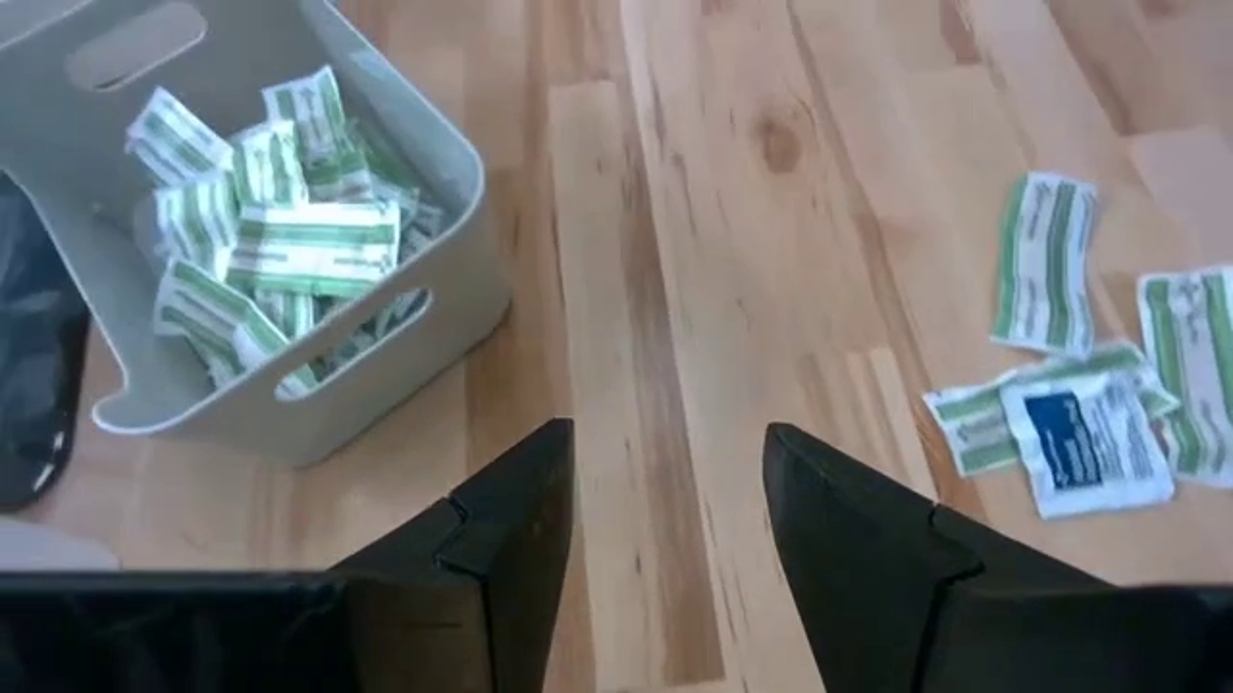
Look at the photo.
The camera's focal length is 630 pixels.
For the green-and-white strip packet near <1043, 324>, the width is 3.5 cm.
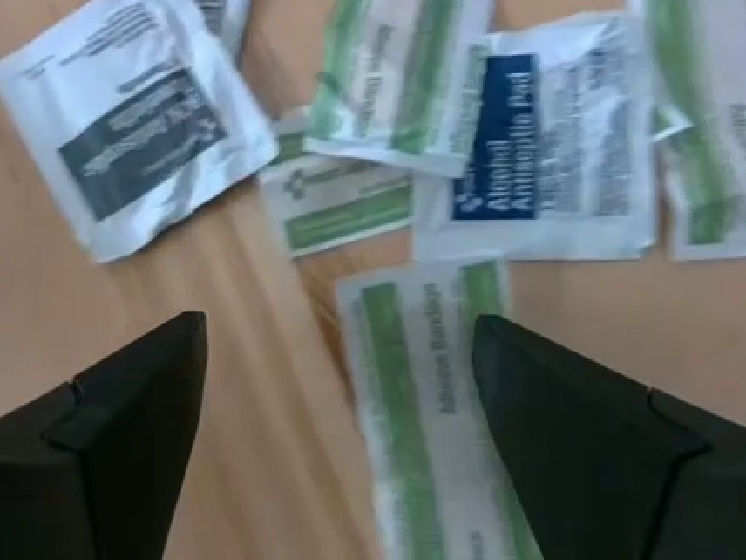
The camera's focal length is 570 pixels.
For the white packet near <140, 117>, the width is 5.2 cm.
